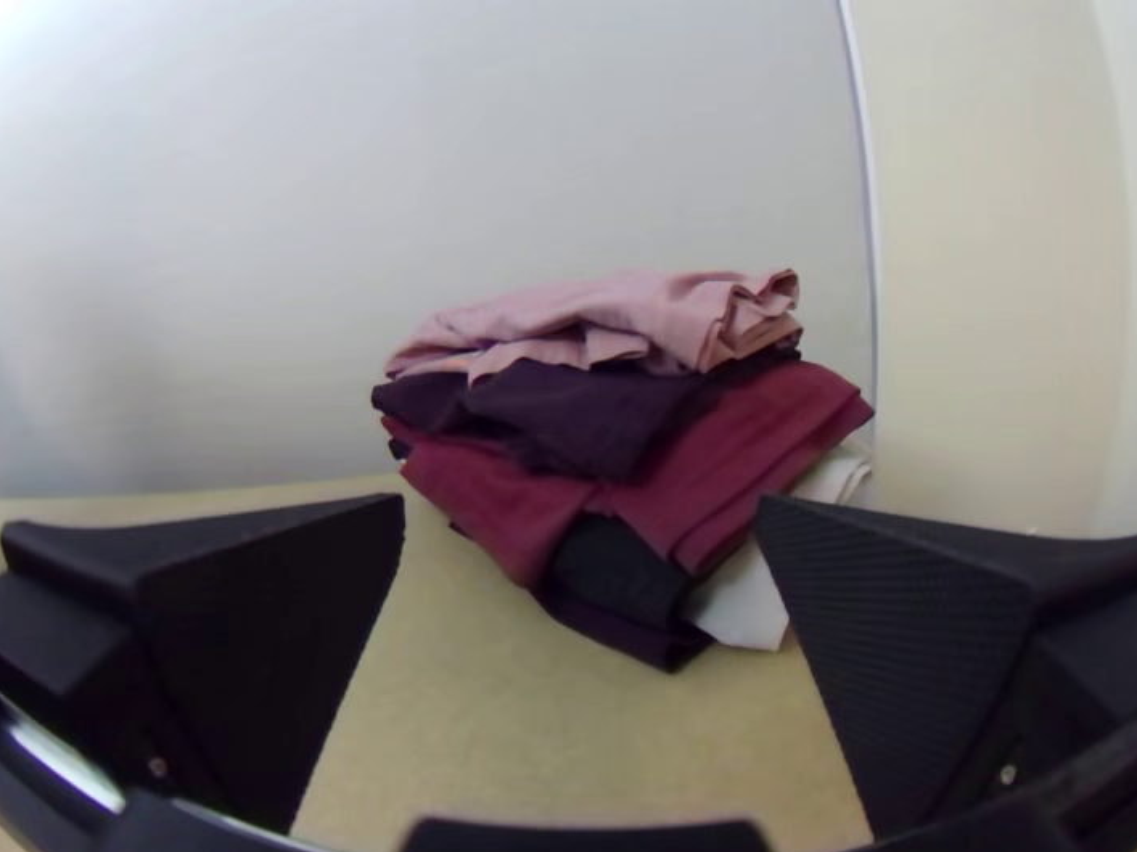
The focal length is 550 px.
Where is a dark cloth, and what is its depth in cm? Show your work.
Location: (574, 420)
Endpoints: (584, 370), (590, 478)
Apparent size = sqrt((590 - 584)^2 + (478 - 370)^2) = 108 px
Physical size: about 5.8 cm
Depth = focal length * physical size / apparent size = 550 * 5.8 / 108 = 29.5 cm
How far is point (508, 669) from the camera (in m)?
0.258
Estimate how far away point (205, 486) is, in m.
0.566
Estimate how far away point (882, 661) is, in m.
0.061
